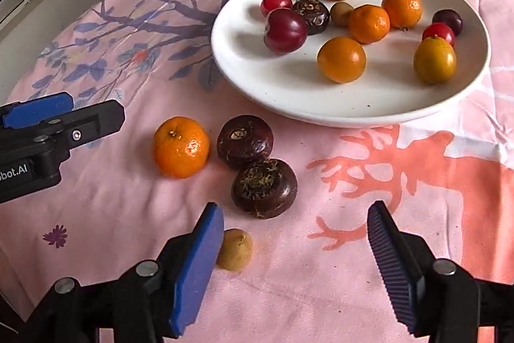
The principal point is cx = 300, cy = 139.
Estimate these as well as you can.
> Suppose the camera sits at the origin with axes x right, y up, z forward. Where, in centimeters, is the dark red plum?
(-1.1, 8.2, 24.4)
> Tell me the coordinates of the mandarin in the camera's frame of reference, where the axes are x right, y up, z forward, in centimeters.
(-7.9, -1.1, 19.6)
